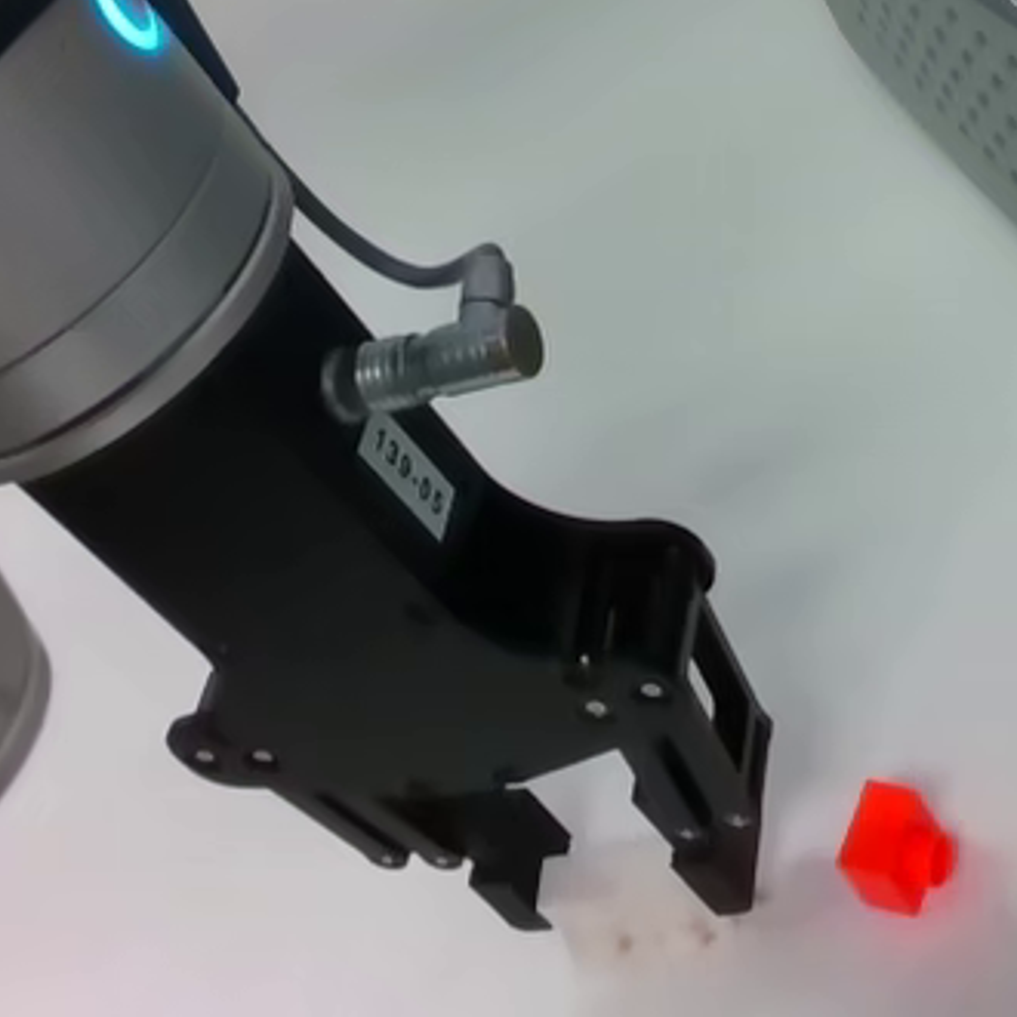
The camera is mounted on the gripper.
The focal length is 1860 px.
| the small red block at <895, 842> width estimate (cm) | 1.9 |
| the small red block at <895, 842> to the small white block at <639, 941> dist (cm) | 5.3 |
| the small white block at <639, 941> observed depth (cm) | 32.2 |
